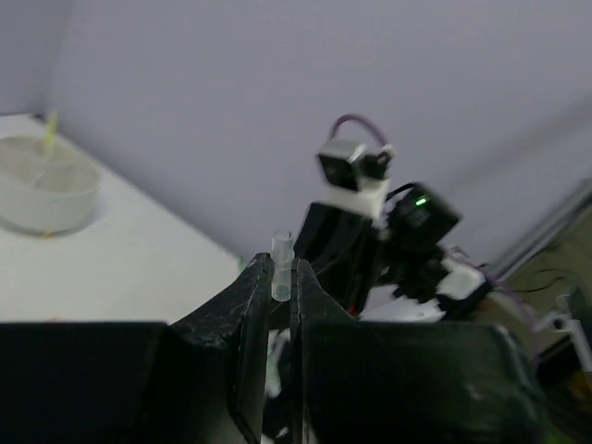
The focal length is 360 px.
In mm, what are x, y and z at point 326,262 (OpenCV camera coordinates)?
(24, 30, 296)

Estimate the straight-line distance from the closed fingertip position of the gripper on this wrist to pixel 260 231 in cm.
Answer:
67.8

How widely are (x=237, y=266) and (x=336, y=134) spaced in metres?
0.35

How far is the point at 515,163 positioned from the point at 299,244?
1.813 ft

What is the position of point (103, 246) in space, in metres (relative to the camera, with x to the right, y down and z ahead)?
(-0.332, 0.037, 0.621)

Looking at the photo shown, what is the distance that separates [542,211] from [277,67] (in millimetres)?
577

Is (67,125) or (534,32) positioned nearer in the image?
(534,32)

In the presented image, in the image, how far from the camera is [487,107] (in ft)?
2.11

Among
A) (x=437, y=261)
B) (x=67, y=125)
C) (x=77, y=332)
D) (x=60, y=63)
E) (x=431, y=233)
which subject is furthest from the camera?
(x=67, y=125)

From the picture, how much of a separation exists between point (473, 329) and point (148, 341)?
31 millimetres

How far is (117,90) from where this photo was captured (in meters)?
0.77

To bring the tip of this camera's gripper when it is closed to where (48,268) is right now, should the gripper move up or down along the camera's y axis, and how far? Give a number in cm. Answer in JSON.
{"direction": "down", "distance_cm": 4.7}

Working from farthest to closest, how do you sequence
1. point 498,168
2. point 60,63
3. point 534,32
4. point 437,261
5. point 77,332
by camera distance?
point 60,63
point 498,168
point 534,32
point 437,261
point 77,332

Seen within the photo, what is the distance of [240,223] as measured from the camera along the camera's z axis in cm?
82.5

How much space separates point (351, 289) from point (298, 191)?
0.48 metres

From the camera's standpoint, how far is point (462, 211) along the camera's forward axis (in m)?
0.72

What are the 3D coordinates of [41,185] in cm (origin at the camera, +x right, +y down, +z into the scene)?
(-37.7, -5.9, 53.1)

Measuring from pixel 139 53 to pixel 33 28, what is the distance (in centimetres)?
18.3

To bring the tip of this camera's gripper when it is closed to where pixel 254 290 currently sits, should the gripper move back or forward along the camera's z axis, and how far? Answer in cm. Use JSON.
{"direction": "back", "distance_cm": 4.6}

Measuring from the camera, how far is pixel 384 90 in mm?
666

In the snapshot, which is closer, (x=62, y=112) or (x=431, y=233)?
(x=431, y=233)

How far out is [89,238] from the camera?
61.7 cm

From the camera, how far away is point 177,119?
0.76 meters

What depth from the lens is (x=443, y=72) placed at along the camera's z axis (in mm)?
637

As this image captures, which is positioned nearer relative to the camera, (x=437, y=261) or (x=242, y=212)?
(x=437, y=261)

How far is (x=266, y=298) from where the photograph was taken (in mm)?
104

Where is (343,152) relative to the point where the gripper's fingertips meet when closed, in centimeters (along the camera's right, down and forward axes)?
(4.7, -7.9, 16.1)
